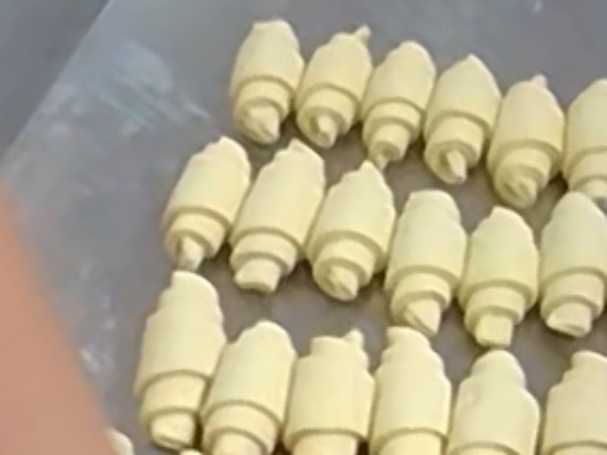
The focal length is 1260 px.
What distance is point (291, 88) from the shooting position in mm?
660

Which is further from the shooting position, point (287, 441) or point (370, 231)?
point (370, 231)

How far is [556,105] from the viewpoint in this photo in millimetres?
632

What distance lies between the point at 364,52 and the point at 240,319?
17.1 centimetres

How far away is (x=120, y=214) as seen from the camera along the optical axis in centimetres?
65.1

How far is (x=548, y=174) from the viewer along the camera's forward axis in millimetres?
618

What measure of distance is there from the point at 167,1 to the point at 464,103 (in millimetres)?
194

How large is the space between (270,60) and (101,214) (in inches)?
4.67

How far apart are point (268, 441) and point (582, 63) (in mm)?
328

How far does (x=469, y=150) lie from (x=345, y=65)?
8.3cm

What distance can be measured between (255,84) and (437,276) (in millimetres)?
156

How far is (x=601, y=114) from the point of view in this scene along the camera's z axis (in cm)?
63.0

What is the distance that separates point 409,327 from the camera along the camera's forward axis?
557 millimetres

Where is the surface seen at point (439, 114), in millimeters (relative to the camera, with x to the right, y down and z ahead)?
(69, -57, 641)

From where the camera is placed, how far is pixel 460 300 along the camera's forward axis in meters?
0.569

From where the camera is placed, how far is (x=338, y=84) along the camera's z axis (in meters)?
0.658

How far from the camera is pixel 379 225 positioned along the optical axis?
1.934 ft

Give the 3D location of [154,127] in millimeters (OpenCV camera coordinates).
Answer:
(-77, -52, 672)

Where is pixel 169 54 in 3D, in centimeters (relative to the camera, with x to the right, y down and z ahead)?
(-7.2, -9.4, 70.5)
